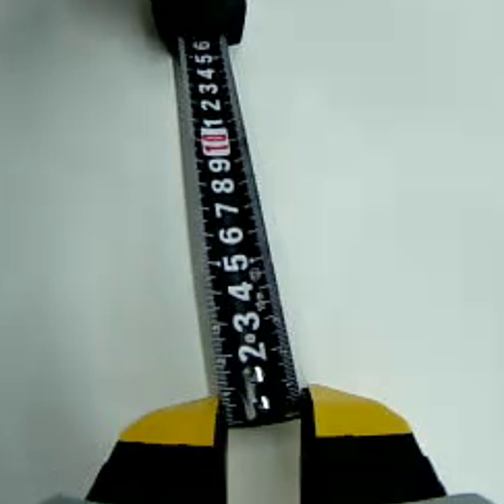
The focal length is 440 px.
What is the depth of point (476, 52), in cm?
20.8
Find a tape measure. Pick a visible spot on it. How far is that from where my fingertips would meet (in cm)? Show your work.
Where the fingertips would meet: at (282, 389), depth ≈ 12.5 cm
Tape measure: at (258, 386), depth ≈ 11.9 cm
Forward = object depth - fingertip depth = 11.9 - 12.5 = -0.6 cm
Right of the fingertips ≈ -0.7 cm
Down from the fingertips ≈ -0.4 cm
Straight-line distance = √(forward² + right² + down²) = √((-0.6)² + (-0.7)² + (-0.4)²) = 1.0 cm
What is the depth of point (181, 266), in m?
0.15
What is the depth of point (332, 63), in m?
0.20
